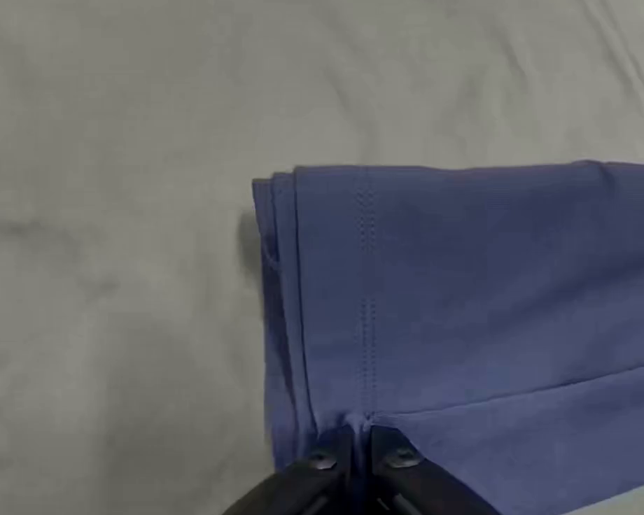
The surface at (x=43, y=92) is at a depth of 15.3 cm.
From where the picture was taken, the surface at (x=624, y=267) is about 12.3 cm away.
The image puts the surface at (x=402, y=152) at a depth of 14.5 cm.
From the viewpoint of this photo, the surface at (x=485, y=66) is 16.2 cm away.
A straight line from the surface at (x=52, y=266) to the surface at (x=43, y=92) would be 9.2 cm long.
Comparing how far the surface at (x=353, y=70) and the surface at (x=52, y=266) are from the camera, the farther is the surface at (x=353, y=70).
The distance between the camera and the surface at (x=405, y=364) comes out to 11.4 cm.
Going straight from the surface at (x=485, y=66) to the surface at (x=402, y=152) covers 6.9 cm.
